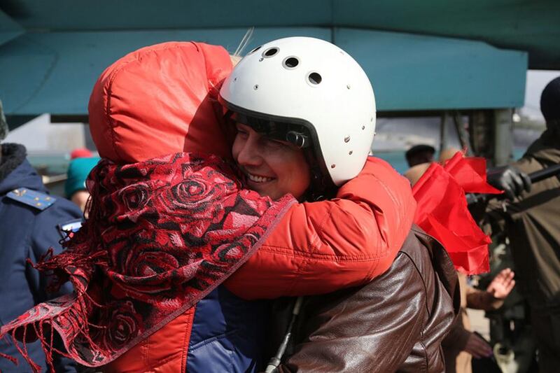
At what distance from the camera does the red puffy jacket @ [307, 230] appear (feet)? Roughly is fine. 5
At what distance from the camera does the surface at [105, 144] appear (feet)? Roughly is fine. 5
At what distance from the camera does the surface at [47, 311] appear (feet)? Roughly is fine. 5
At what distance from the camera does the white flight helmet @ [306, 103] appear (feet)? Roughly is fine. 5
At what distance from the camera does the jacket hood @ [159, 102] appear (feet)? Roughly is fine. 5
